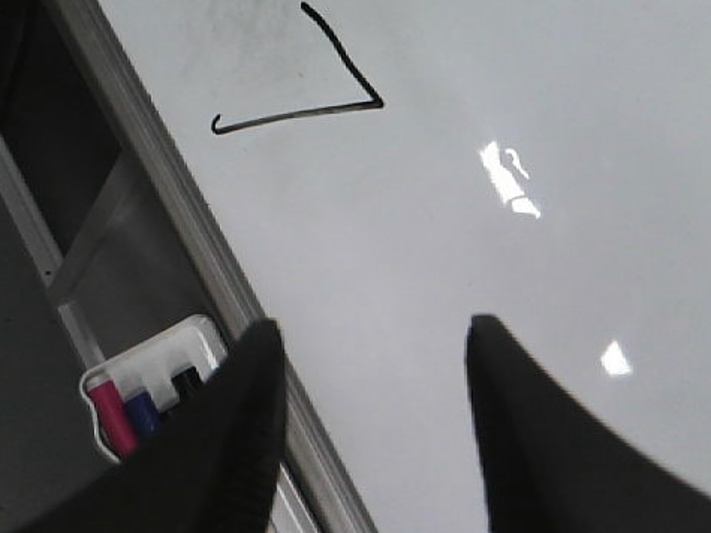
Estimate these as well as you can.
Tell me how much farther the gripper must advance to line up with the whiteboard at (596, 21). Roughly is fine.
19 cm
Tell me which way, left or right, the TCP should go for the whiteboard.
right
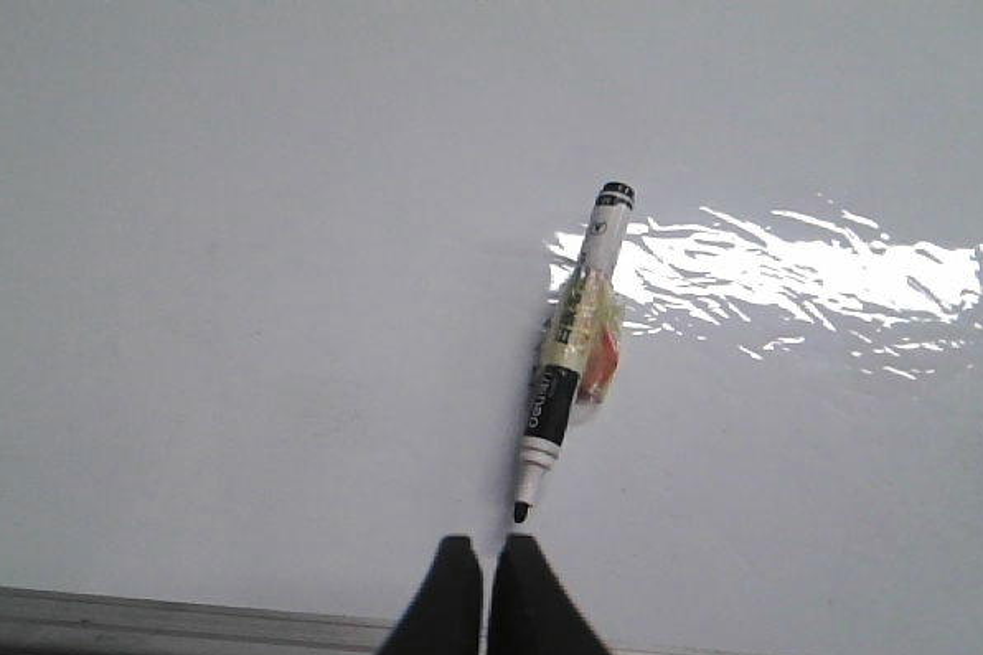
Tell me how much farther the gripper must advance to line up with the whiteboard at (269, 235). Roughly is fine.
24 cm
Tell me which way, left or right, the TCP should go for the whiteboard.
left
